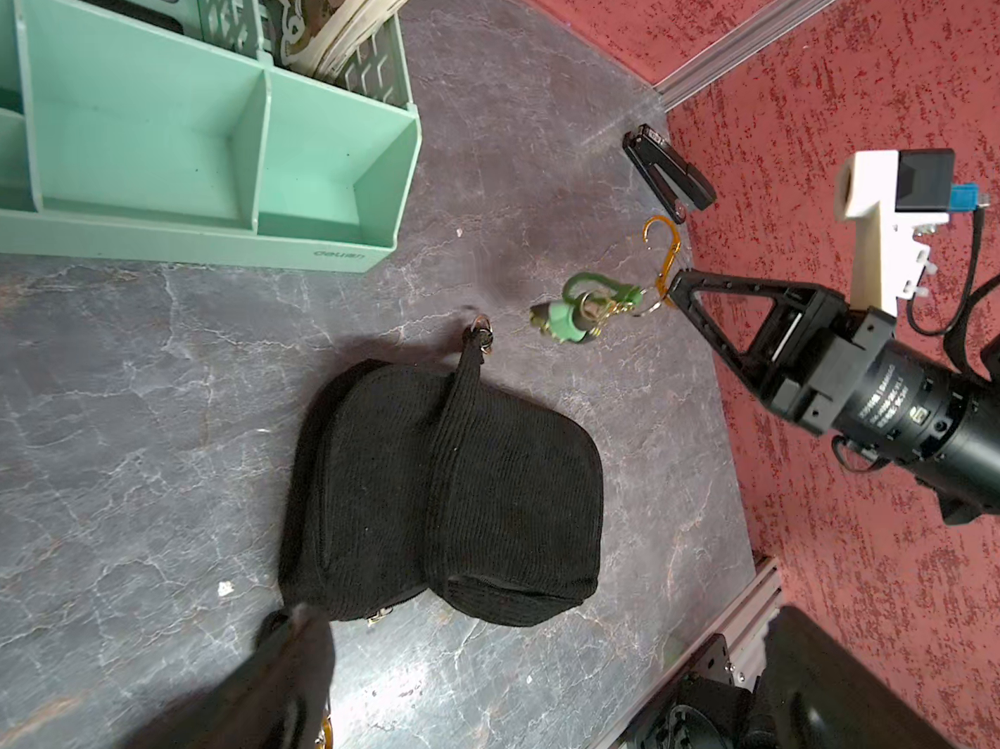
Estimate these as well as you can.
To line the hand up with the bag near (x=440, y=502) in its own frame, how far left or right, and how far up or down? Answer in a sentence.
The gripper should go 3 in left and 4 in down.

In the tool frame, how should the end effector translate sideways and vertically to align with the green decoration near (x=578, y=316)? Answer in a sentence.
You'd move 1 in right and 1 in down.

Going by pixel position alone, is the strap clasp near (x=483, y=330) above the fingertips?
Yes.

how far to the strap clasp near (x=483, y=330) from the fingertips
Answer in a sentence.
The strap clasp near (x=483, y=330) is 12 in away.

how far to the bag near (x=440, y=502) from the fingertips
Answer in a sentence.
The bag near (x=440, y=502) is 8 in away.

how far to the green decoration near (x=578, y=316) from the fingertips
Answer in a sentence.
The green decoration near (x=578, y=316) is 9 in away.

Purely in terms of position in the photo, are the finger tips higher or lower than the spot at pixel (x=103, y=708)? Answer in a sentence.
The finger tips are higher in the photo.

